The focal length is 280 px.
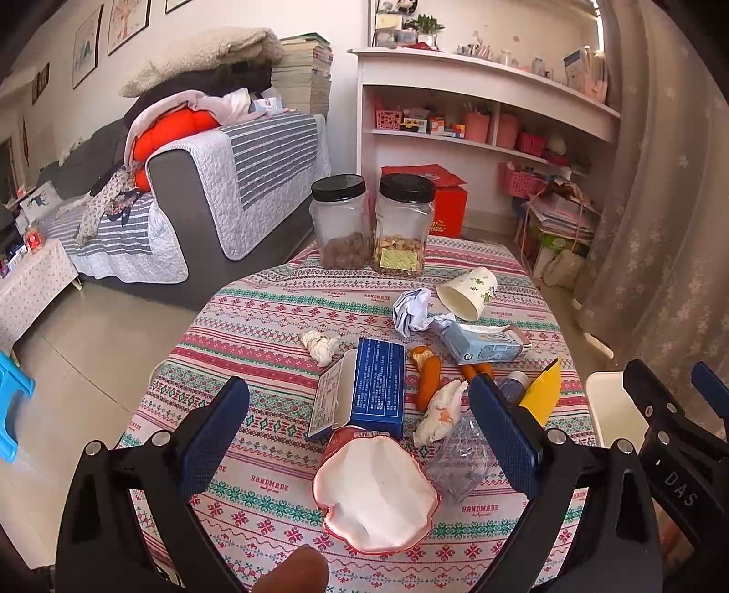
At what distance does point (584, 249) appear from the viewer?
0.78 metres

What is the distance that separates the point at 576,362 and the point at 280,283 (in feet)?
2.76

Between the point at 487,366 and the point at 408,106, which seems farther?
the point at 408,106

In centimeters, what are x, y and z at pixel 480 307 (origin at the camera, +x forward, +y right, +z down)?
(38.8, 17.9, 0.8)

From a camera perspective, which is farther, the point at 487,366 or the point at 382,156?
the point at 382,156

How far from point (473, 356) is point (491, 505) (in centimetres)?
17.4

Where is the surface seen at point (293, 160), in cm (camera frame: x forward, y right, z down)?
(79.7, -20.8, -44.8)

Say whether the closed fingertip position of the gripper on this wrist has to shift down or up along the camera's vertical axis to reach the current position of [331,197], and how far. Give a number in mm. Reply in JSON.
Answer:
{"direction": "up", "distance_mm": 201}

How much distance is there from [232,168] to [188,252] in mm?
237

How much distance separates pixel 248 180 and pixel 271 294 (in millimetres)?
347

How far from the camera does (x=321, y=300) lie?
44.7 cm

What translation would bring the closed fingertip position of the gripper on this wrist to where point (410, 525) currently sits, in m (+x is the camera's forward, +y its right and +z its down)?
(0.011, 0.035, 0.114)

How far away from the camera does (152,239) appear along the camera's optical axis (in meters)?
0.57

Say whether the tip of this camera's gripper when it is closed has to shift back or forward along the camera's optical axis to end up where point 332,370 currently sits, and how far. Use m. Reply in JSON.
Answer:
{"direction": "forward", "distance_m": 0.170}

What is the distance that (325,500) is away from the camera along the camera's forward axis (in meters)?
0.15

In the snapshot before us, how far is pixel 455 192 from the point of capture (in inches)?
34.26

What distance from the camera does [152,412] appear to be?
0.27 metres

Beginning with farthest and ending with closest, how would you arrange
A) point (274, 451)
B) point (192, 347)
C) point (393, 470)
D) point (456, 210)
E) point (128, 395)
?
point (456, 210), point (128, 395), point (192, 347), point (274, 451), point (393, 470)

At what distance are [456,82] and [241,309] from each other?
0.82 m

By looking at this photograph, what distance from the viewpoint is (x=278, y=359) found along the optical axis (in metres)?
0.36

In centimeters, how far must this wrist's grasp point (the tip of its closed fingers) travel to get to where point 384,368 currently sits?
18.0

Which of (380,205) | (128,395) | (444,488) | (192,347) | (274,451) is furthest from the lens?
(128,395)

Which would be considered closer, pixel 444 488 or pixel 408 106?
pixel 444 488

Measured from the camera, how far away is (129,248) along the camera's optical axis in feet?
2.00

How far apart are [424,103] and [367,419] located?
3.846ft

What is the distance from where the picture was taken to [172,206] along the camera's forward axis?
0.52m

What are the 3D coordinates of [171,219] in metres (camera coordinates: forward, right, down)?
(0.547, -0.451, -0.199)
